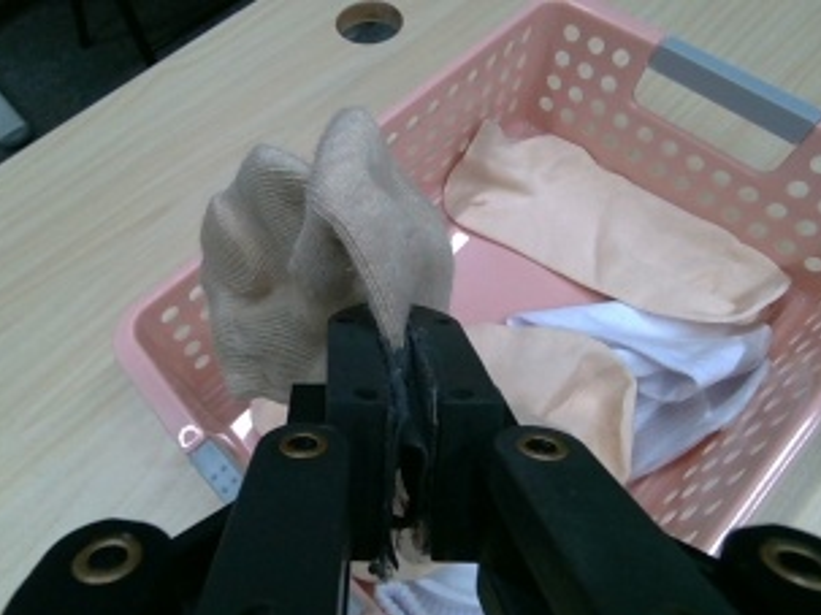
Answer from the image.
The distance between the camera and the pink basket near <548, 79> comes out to thirty-four centimetres.
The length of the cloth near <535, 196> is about seventeen centimetres.
